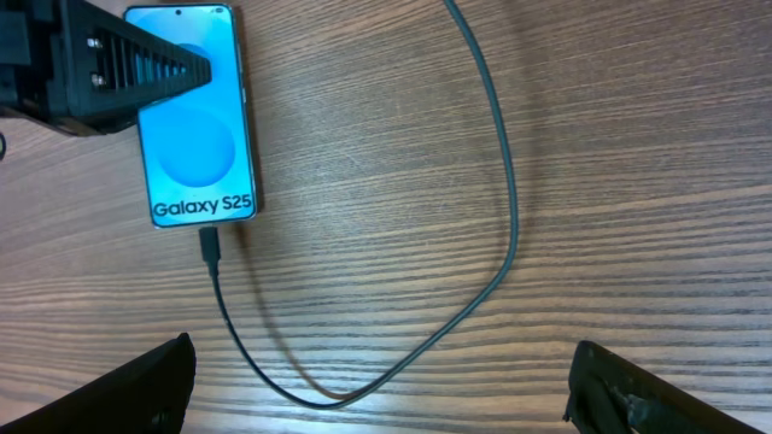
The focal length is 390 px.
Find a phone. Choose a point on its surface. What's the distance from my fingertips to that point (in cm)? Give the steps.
Where the fingertips would meet: pixel (381, 359), depth ~ 9.5 cm
Phone: pixel (194, 130), depth ~ 26.0 cm
Ahead = object depth - fingertip depth = 26.0 - 9.5 = 16.5 cm
Right of the fingertips ~ -12.5 cm
Down from the fingertips ~ -9.2 cm
Straight-line distance = sqrt(ahead**2 + right**2 + down**2) = sqrt(16.5**2 + (-12.5)**2 + (-9.2)**2) = 22.7 cm
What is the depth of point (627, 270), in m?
0.197
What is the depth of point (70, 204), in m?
0.350
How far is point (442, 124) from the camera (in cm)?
22.4
